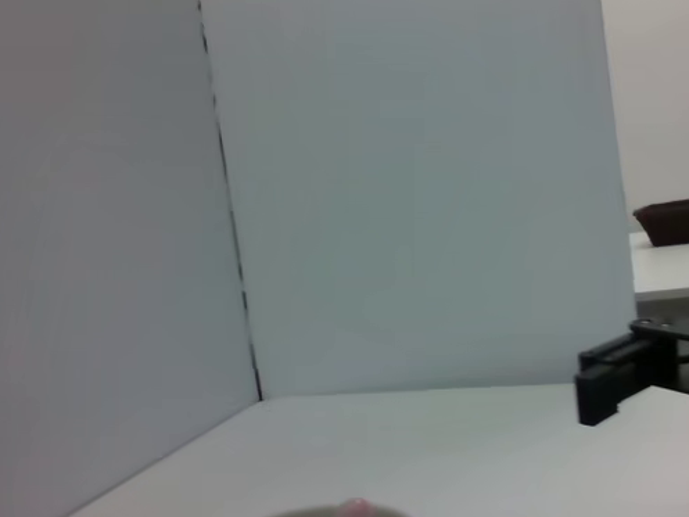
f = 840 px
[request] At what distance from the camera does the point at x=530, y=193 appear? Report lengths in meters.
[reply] 0.802 meters.
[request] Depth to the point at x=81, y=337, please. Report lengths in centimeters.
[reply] 67.7 centimeters.
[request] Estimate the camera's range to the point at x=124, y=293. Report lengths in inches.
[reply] 28.9 inches.
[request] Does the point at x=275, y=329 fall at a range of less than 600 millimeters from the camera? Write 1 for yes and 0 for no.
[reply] 0
